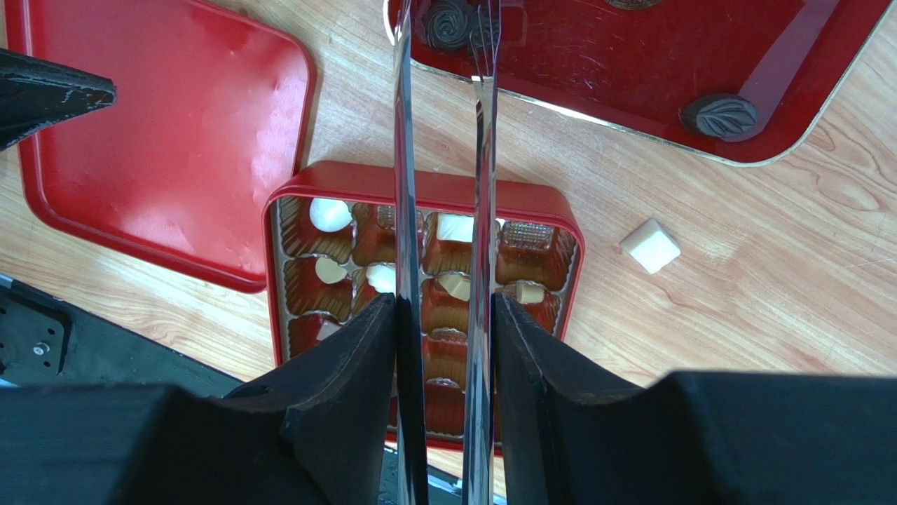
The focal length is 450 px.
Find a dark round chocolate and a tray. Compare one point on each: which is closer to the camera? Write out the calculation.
Dark round chocolate: pixel (717, 116), depth ≈ 24.6 cm
Tray: pixel (316, 300), depth ≈ 30.7 cm
Depths: 24.6 < 30.7
Closer: dark round chocolate
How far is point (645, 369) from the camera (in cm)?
34.6
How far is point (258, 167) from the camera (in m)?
0.30
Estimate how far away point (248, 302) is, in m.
0.36
